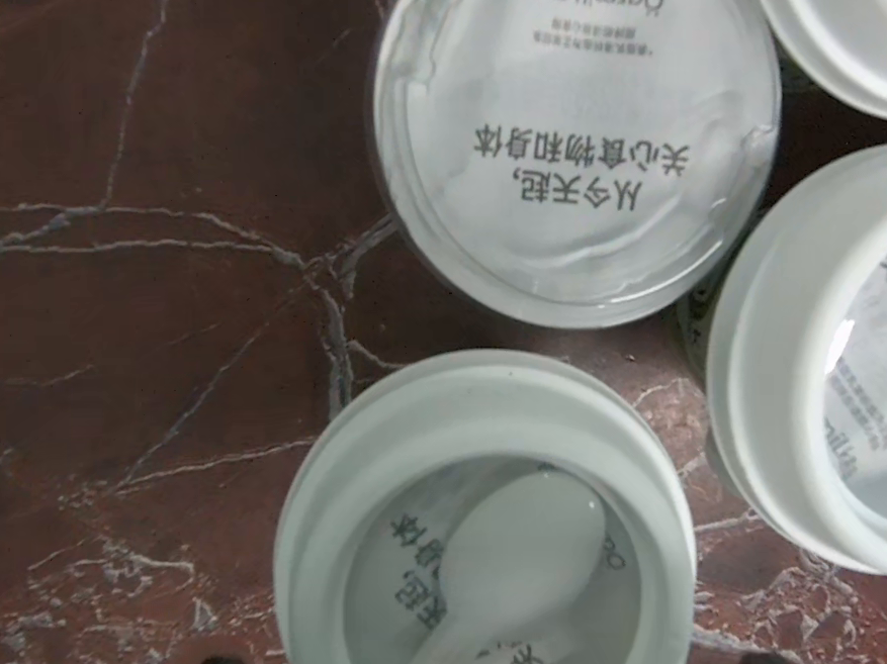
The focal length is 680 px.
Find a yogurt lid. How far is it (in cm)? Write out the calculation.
Pixel: (575, 84)
Edge pixels: (372, 101), (779, 101)
Span in pixels = 779 − 372 = 407 px
Physical span ≈ 6.9 cm
Distance from the camera = focal length × physical span / span in pixels = 680 × 6.9 / 407 = 11.5 cm
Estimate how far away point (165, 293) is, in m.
0.172
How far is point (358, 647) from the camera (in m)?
0.104
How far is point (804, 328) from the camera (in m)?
0.105
